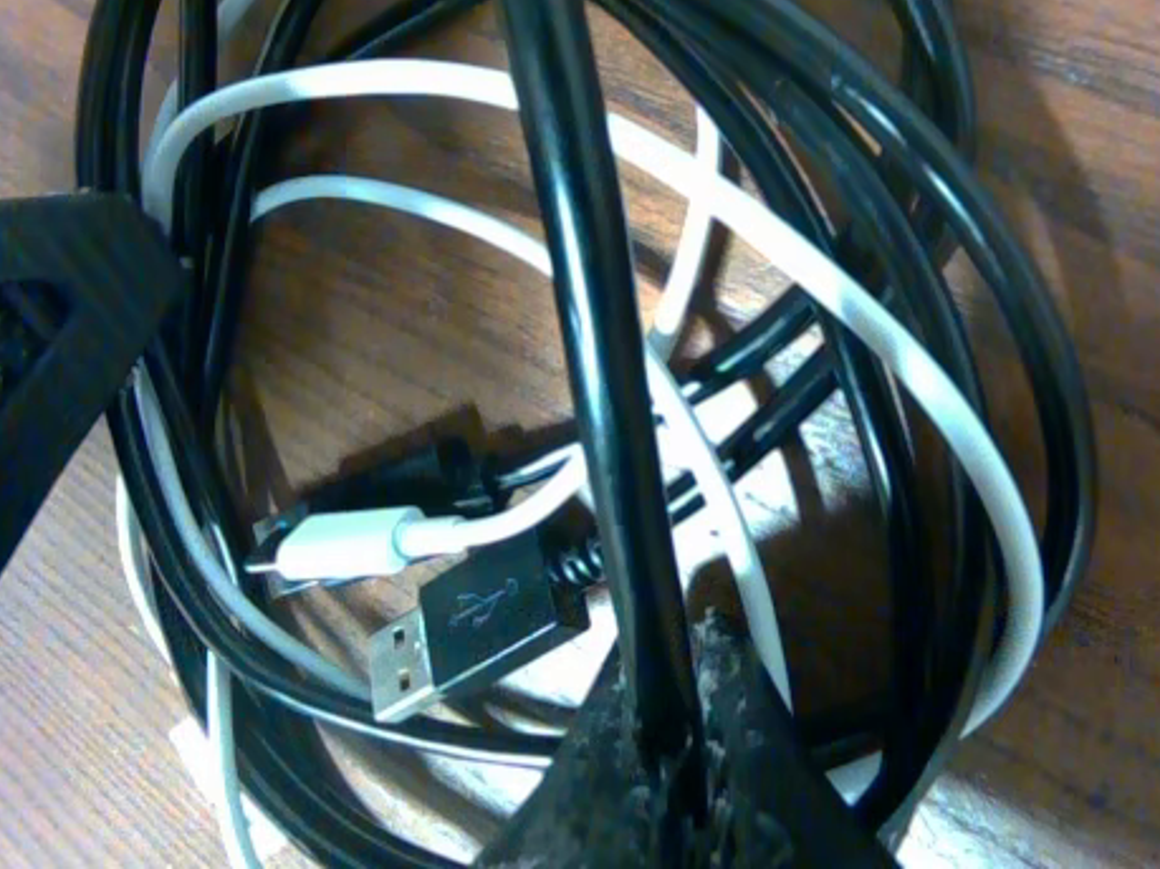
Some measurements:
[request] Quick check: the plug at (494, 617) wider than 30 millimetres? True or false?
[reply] false
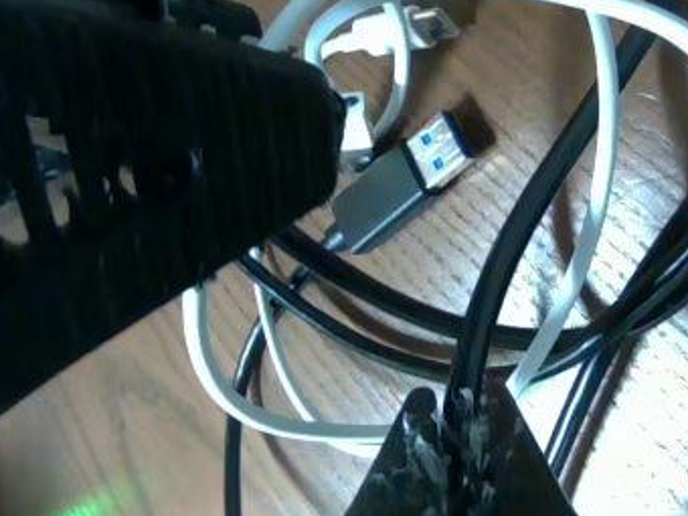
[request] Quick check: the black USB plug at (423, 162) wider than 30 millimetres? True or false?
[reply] false
